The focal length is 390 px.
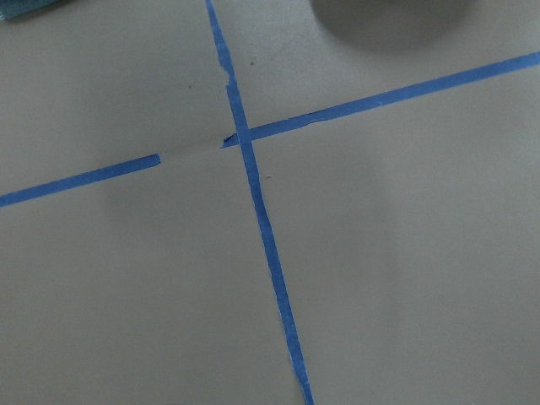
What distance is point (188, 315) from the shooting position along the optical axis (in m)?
0.315

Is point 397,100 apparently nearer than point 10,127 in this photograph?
Yes

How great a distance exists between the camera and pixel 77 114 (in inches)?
13.01

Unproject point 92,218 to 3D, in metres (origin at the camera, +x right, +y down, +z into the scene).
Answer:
(-0.149, 0.015, 0.325)

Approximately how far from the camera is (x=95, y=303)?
0.321 m

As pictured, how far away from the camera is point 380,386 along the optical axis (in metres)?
0.302

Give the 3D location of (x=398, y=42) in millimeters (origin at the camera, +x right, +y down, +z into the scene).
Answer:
(103, -128, 314)

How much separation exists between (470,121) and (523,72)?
57 millimetres

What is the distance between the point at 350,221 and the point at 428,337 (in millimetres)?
107

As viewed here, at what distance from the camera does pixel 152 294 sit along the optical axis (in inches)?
12.53

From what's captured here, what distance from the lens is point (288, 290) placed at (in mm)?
311

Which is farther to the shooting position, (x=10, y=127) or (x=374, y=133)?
(x=10, y=127)

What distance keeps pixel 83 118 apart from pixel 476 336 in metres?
0.362

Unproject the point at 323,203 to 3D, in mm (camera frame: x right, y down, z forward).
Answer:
(42, 2, 312)

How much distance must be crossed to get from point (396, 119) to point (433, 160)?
44mm

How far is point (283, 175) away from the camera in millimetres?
315

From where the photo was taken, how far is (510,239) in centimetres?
30.0

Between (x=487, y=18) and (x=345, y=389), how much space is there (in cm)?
31.4

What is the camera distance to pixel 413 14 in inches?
12.38

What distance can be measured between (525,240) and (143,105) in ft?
1.061
